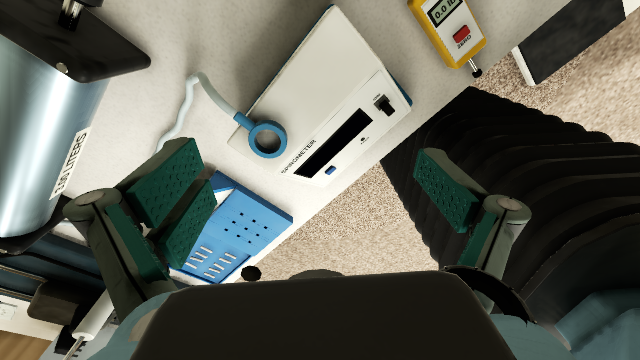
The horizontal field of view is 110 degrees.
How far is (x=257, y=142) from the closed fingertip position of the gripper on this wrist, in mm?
212

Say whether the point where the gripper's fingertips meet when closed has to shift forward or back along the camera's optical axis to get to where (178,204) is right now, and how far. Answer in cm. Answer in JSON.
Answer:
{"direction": "back", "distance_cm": 2.0}

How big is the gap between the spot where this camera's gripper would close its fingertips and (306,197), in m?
0.40

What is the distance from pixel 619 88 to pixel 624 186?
5.783ft

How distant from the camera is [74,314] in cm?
54.9

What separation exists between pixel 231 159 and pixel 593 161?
60.0 centimetres

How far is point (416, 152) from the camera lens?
0.65m

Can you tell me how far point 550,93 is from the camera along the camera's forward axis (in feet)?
4.29

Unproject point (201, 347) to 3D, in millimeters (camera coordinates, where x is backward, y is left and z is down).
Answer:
(-18, 9, 13)

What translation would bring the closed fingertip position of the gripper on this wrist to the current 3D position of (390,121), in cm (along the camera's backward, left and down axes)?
(-25.2, -12.3, -9.2)

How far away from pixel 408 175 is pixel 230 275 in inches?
23.42

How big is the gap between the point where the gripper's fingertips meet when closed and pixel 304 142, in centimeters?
20.4

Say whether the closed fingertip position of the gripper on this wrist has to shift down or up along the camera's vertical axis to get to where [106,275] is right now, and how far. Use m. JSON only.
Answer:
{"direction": "down", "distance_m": 0.032}

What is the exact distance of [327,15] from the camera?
24.8 cm

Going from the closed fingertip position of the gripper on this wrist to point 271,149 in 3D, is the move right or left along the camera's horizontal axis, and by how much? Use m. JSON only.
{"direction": "left", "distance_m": 0.066}

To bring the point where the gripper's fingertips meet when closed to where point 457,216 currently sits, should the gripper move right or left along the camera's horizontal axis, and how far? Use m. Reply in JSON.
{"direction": "right", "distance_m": 0.063}

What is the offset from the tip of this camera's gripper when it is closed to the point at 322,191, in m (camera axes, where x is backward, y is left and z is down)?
(-0.384, -0.010, 0.033)

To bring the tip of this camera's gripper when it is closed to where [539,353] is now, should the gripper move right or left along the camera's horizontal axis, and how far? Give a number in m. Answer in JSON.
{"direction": "right", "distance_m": 0.037}

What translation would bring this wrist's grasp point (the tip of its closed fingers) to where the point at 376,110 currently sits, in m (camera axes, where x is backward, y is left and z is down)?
(-0.213, -0.090, -0.098)

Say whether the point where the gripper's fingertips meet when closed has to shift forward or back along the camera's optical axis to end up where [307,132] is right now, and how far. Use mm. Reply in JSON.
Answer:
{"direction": "forward", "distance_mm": 188}
